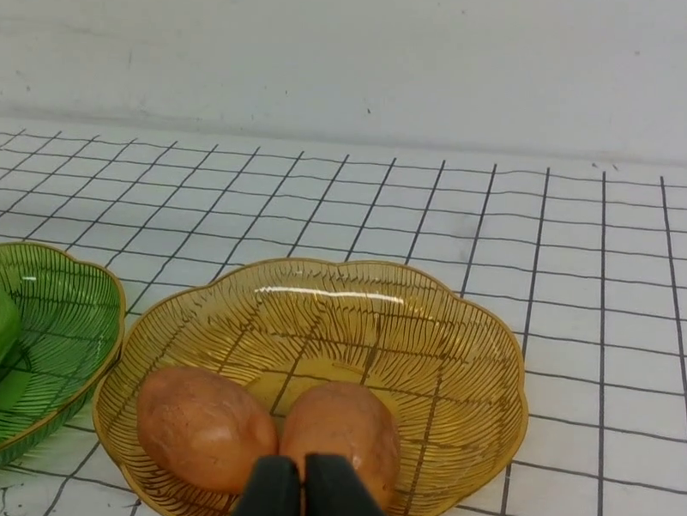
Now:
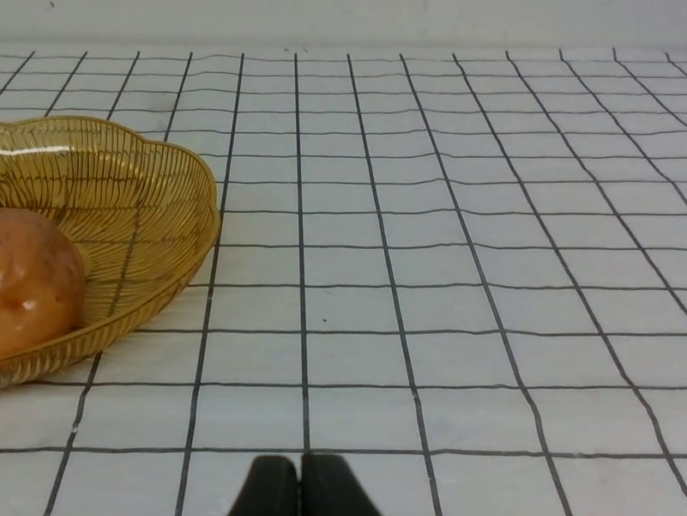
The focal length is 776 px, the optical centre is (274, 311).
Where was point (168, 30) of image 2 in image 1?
[475, 139]
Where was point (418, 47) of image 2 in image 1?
out of view
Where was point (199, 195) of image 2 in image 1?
[506, 364]
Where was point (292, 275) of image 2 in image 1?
[591, 462]
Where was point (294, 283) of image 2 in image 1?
[592, 473]
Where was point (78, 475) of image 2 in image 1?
out of view
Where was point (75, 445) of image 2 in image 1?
out of view
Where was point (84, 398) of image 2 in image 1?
out of view
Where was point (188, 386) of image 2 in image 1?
out of view
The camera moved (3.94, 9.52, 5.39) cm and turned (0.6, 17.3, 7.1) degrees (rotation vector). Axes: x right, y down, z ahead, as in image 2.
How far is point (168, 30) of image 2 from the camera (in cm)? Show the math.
Same point in image 1: (475, 139)
Lens distortion: small
Corrected for the turn = (475, 139) rotated by (-0.6, -17.3, -7.1) degrees = (215, 144)
Shift in y = 144 − 30 = 114 px
Pixels from centre = 144 − 311 = -167 px
Depth = (focal length × move down − pixels from centre × move ahead) / shift = (776 × 9.52 − (-167) × 5.39) / 114 = (7387.52 − (-900.13)) / 114 = 8287.65 / 114 = 72.7 cm
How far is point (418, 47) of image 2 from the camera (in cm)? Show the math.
Same point in image 1: out of view, so can't triangulate
Estimated depth ≈ 73.5 cm
